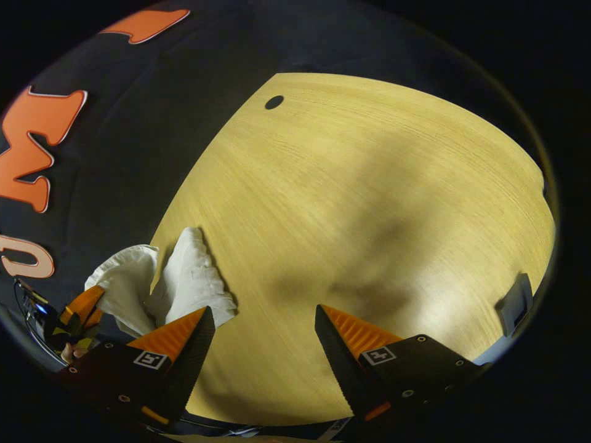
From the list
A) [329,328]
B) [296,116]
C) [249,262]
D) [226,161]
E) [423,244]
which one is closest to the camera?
[329,328]

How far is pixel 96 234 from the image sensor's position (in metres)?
0.387

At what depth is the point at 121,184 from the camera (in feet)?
1.229

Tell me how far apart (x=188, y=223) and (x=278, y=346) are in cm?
40.3

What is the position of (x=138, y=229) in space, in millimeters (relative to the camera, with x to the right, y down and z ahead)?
(-529, 30, 516)

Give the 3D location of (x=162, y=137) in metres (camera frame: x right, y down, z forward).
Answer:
(-0.332, -0.257, 0.383)

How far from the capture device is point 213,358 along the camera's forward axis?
0.271 meters

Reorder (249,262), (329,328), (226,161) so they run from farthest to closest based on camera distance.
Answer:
(226,161) → (249,262) → (329,328)

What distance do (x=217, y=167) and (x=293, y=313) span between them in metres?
0.423

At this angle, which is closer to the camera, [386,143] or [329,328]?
[329,328]

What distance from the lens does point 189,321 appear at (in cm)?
10.6

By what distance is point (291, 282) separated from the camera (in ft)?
0.833

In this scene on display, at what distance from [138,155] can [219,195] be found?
27.2 cm

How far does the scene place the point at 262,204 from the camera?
0.330 m

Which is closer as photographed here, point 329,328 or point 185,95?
point 329,328

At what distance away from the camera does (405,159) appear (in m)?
0.222

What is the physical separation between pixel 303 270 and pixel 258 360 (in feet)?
0.600

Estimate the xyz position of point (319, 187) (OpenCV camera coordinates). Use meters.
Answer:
(0.036, -0.055, 0.280)

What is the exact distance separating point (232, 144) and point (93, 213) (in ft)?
1.596

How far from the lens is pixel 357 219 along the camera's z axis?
23.5 cm

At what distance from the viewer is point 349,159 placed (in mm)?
268

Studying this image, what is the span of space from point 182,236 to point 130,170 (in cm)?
27.2
